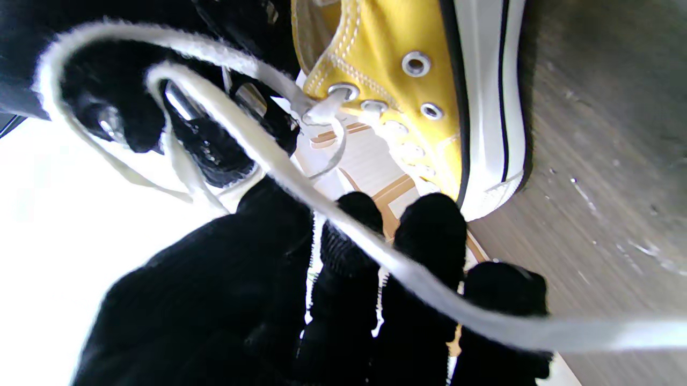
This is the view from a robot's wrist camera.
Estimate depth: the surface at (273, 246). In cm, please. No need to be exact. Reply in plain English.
The surface at (273, 246) lies at roughly 7cm from the camera.
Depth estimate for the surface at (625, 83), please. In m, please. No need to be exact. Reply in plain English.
The estimated depth of the surface at (625, 83) from the camera is 0.07m.
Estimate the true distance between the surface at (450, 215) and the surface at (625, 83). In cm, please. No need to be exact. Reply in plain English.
The surface at (625, 83) lies at a distance from the surface at (450, 215) of about 6cm.
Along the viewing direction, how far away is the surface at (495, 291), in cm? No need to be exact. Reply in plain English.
The surface at (495, 291) lies at roughly 8cm from the camera.
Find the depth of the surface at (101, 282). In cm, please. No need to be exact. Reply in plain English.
The depth of the surface at (101, 282) is 57cm.
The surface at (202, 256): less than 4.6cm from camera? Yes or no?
No
